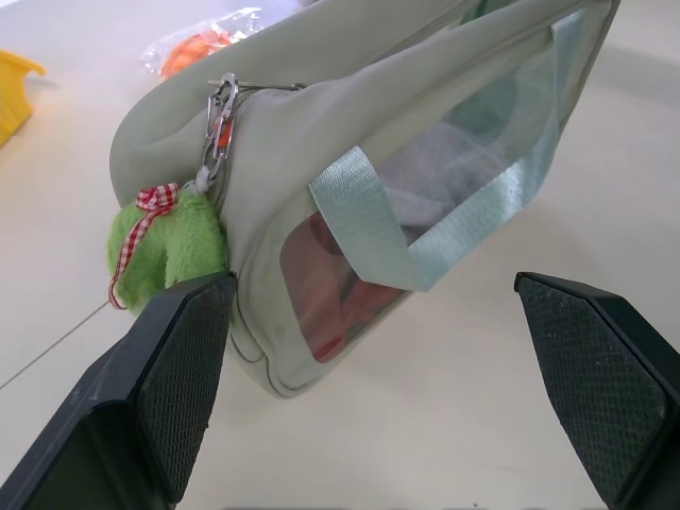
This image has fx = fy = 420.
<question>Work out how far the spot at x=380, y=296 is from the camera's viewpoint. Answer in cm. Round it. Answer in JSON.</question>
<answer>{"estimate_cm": 22}</answer>
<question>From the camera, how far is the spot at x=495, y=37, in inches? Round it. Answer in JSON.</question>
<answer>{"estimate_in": 5}</answer>
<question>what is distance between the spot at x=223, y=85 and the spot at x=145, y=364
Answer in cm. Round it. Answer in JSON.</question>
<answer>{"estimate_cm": 10}</answer>
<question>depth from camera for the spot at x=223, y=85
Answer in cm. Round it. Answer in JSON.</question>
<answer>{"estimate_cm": 13}</answer>
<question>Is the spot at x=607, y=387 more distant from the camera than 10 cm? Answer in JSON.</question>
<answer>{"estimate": false}</answer>
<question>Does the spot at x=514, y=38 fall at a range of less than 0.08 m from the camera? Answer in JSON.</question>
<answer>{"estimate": false}</answer>
